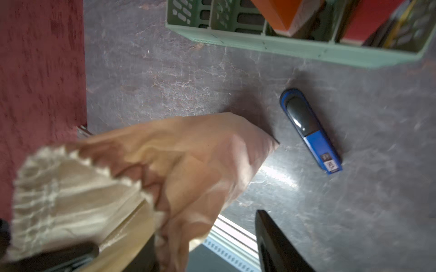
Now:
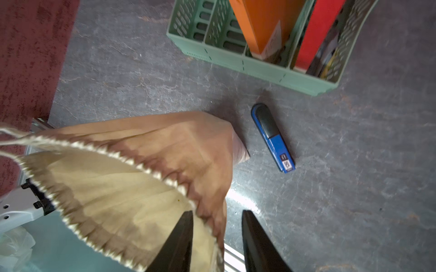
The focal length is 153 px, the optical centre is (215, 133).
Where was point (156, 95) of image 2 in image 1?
[171, 93]
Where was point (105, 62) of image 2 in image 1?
[118, 66]
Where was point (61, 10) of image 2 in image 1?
[71, 18]
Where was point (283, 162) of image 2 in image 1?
[326, 163]
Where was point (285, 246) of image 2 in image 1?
[330, 247]
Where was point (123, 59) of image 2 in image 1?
[133, 59]
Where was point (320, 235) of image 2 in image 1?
[376, 240]
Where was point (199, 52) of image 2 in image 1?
[208, 37]
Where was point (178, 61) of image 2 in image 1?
[187, 51]
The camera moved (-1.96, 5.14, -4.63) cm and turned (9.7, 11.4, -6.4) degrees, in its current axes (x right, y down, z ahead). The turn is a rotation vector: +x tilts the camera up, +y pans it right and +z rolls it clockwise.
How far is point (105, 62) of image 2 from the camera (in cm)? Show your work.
Same point in image 1: (118, 66)
Lens distortion: small, but non-square pixels can throw off triangulation
Depth by eye ≈ 44.4 cm
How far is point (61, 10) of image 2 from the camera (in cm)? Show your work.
Same point in image 1: (71, 18)
Lens distortion: small, but non-square pixels can throw off triangulation
Depth by eye ≈ 47.2 cm
